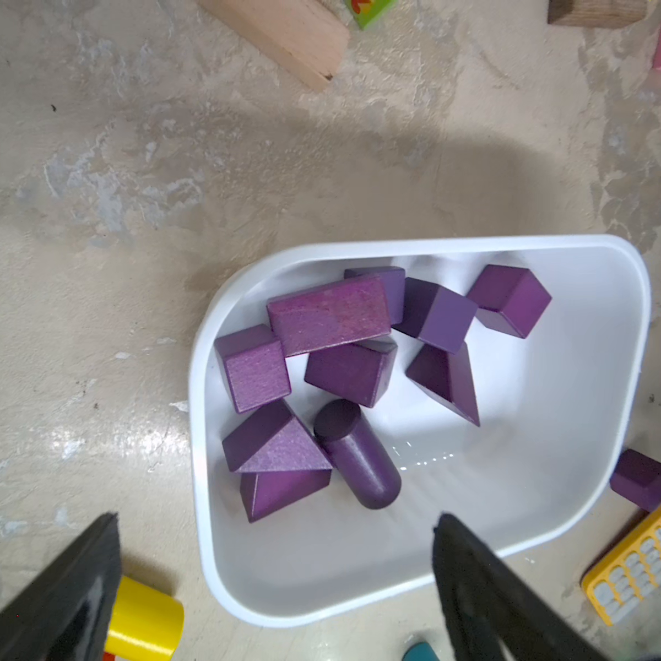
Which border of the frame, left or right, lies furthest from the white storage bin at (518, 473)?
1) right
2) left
2

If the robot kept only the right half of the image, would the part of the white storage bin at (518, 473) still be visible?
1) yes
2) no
1

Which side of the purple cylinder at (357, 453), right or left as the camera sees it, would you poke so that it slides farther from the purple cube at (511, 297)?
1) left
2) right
2

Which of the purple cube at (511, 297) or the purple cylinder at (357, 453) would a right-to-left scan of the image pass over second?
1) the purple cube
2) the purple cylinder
2

